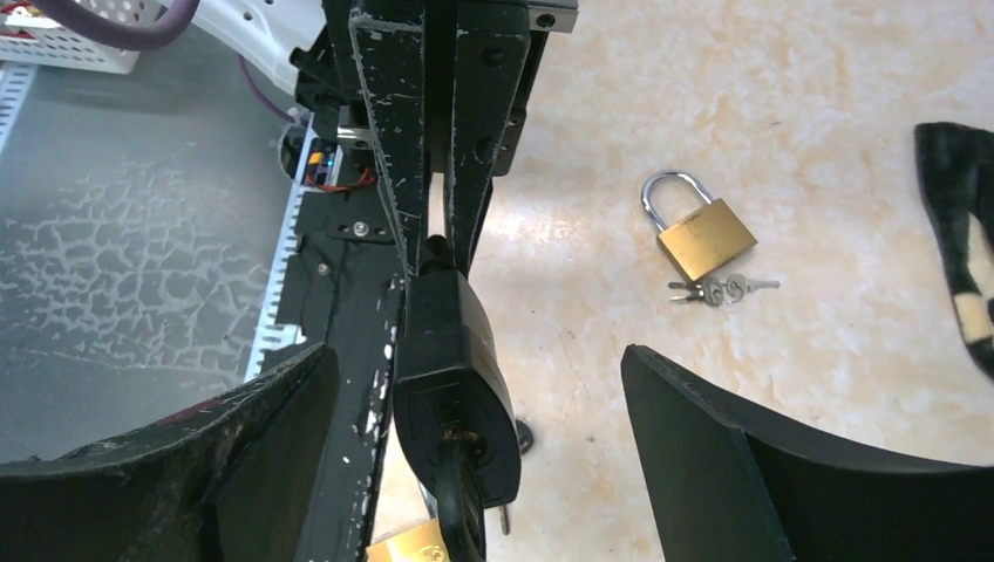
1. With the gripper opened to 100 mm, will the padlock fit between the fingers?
Yes
